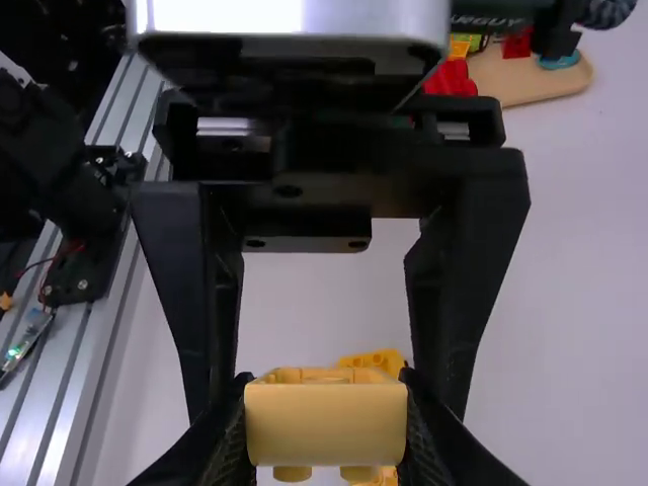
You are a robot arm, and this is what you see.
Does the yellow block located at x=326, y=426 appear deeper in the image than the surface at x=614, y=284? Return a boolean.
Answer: false
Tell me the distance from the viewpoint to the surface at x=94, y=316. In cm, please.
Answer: about 38.4 cm
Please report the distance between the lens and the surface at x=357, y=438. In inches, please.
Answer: about 3.1 in
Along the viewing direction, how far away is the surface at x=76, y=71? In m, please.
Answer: about 1.702 m
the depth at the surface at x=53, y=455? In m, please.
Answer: about 0.323 m
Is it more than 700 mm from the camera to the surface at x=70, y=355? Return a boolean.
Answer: false
